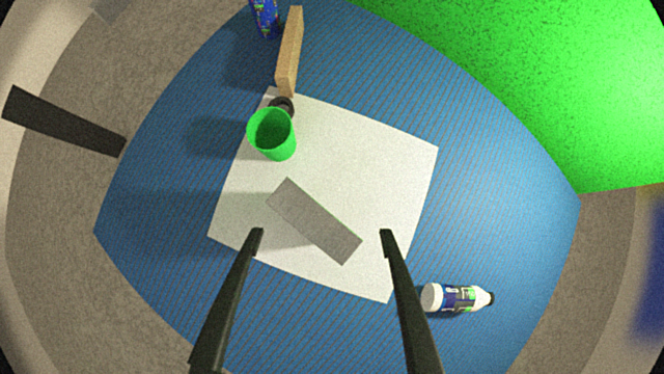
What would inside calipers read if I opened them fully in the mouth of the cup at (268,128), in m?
~0.064 meters

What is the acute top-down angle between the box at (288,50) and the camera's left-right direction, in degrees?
~87 deg

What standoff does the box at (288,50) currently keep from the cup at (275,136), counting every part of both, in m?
~0.060 meters

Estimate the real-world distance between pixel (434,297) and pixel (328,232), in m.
~0.258 meters

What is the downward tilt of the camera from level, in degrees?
~83 deg

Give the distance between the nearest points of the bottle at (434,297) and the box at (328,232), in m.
~0.184 meters

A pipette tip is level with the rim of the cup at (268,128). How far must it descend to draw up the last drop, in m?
~0.078 meters

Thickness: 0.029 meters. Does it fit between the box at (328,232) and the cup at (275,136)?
Yes

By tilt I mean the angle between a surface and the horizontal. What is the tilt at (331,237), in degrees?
~0 deg

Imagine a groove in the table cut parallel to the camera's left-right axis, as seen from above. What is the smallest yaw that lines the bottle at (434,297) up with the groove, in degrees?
~12 deg

